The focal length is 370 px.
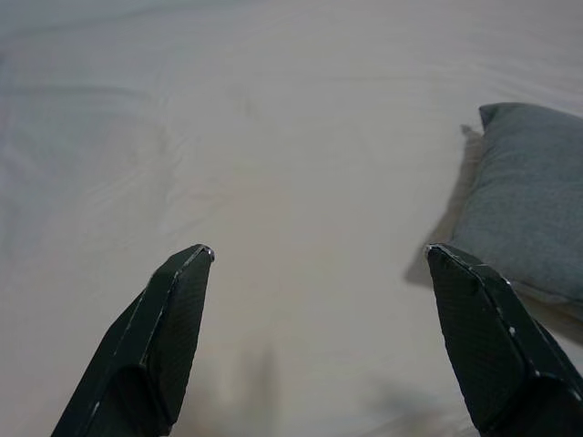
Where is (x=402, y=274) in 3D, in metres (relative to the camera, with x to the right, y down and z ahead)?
(0.109, 0.057, 0.371)

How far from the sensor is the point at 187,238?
1.352 ft

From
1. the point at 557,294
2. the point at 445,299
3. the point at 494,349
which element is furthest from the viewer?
the point at 557,294

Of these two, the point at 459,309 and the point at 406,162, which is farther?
the point at 406,162

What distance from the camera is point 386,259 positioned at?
1.251 feet

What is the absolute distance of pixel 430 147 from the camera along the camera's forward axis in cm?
48.3

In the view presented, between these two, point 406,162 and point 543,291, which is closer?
point 543,291

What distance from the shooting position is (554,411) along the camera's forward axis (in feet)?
0.208

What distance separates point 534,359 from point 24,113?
27.96 inches

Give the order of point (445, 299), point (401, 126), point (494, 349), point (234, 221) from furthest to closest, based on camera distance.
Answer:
point (401, 126), point (234, 221), point (445, 299), point (494, 349)

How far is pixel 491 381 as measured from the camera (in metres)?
0.075

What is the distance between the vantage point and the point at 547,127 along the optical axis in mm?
382

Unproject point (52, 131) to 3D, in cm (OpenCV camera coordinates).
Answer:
(-35.5, -12.6, 53.9)

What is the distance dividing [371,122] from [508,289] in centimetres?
46.5

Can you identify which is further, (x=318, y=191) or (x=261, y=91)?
(x=261, y=91)

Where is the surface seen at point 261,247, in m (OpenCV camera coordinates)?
(-0.034, 0.032, 0.398)

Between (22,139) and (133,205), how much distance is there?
242mm

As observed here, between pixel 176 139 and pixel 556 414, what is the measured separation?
508mm

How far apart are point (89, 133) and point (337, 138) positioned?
354mm

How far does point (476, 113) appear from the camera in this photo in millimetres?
525

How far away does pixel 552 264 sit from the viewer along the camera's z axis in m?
0.295

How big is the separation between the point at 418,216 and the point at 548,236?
0.431 feet

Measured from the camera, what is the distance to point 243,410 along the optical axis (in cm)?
30.7
